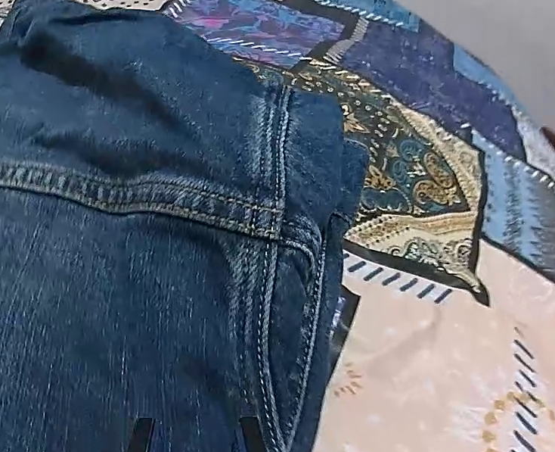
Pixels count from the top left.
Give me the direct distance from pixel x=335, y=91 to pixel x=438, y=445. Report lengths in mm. 247 mm
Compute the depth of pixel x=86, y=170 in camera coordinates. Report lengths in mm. 156 mm
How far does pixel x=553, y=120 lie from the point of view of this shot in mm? 1295 mm
